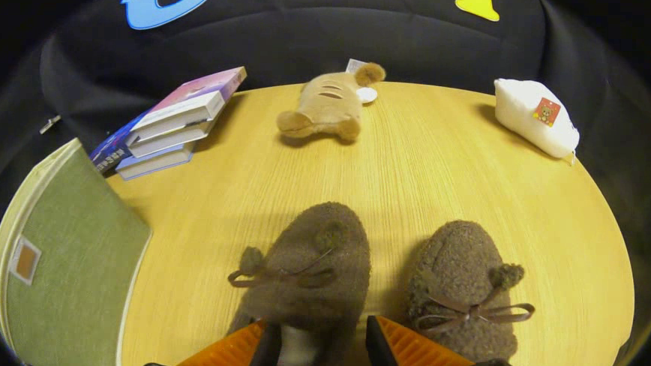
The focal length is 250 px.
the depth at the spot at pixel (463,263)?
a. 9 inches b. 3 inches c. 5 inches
c. 5 inches
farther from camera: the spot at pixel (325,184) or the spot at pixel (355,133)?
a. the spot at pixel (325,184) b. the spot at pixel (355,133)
b. the spot at pixel (355,133)
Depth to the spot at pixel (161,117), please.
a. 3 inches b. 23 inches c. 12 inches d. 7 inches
c. 12 inches
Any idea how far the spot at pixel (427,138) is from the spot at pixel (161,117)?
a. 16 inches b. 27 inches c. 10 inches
a. 16 inches
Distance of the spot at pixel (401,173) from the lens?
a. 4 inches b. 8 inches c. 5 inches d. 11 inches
d. 11 inches
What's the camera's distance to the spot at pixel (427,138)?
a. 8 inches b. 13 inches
b. 13 inches
